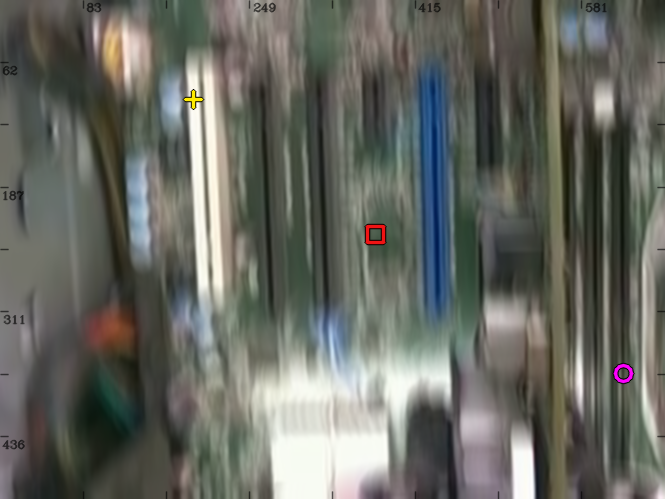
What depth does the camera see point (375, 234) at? Maybe 304 mm.
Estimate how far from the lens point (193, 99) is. The camera is 291 mm from point (193, 99).
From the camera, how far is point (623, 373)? About 299 mm from the camera.
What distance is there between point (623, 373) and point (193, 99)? Somewhere around 188 mm.
